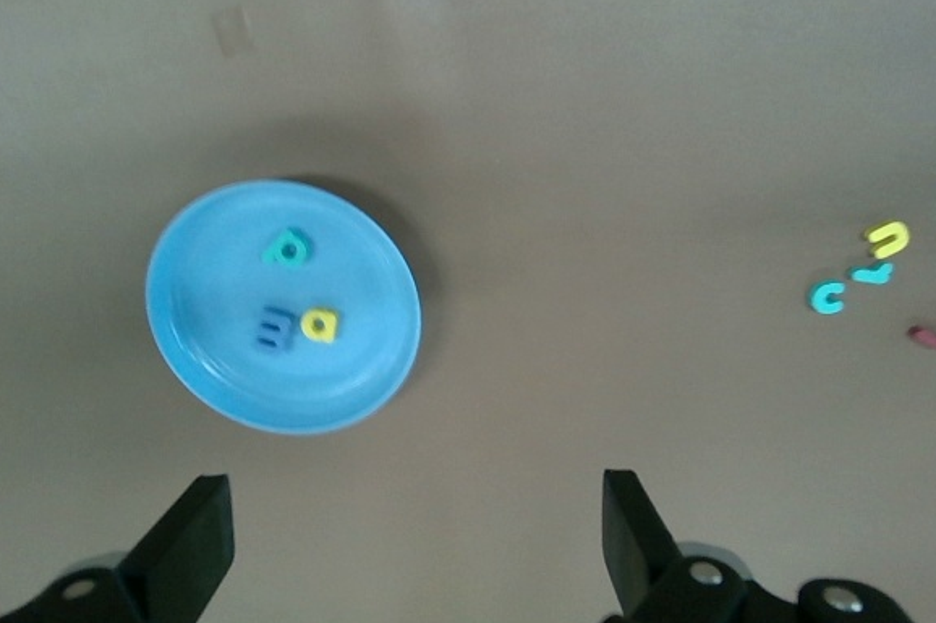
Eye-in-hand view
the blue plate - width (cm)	20
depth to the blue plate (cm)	47
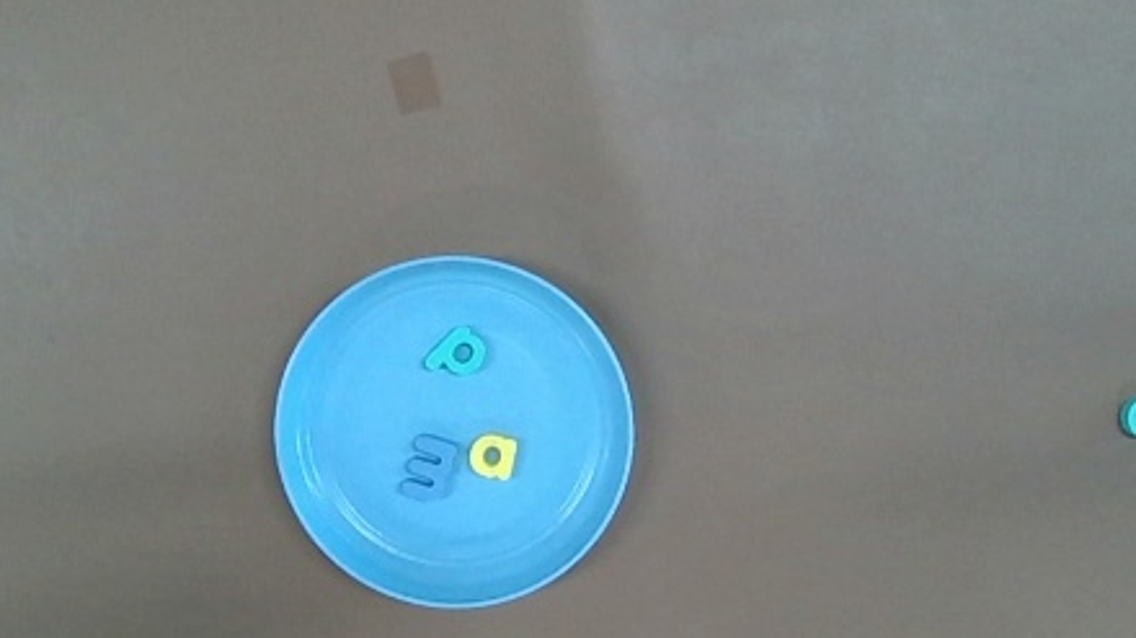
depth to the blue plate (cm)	57
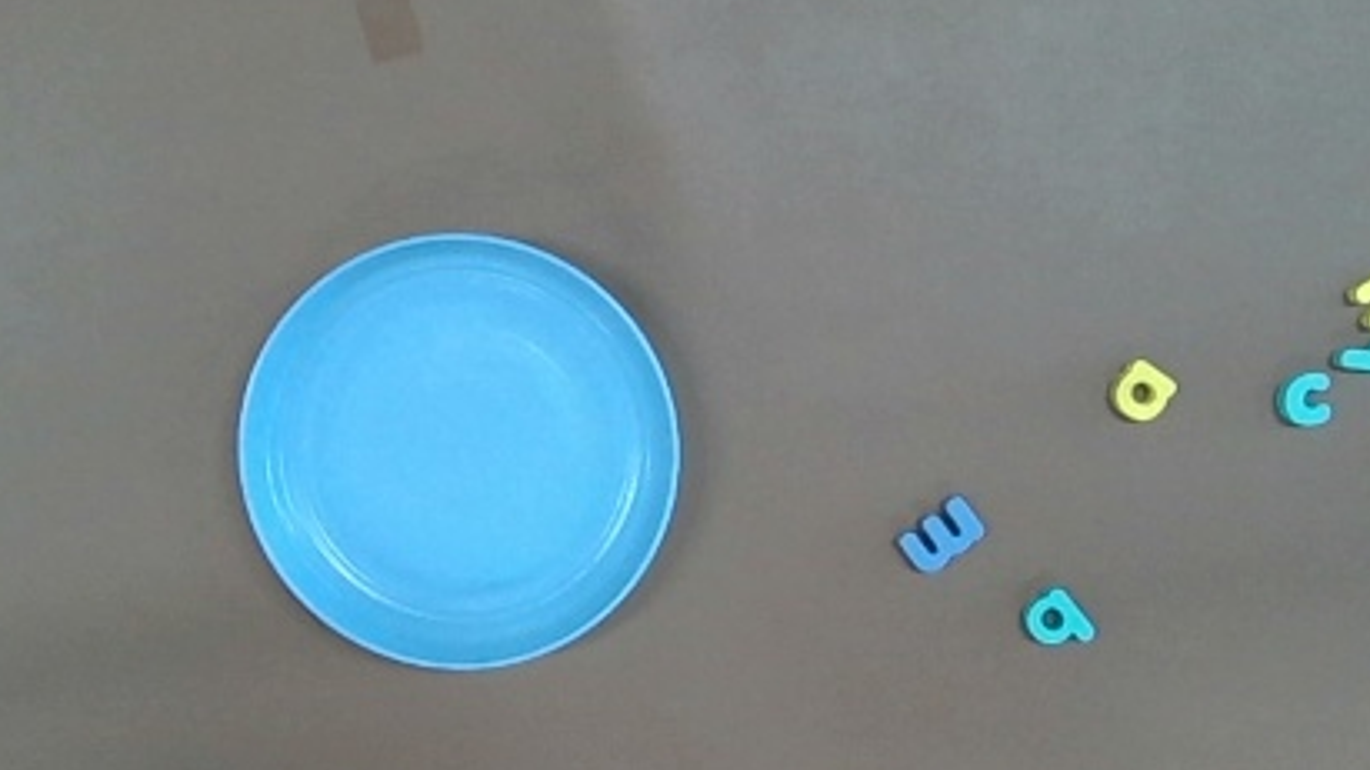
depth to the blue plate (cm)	60
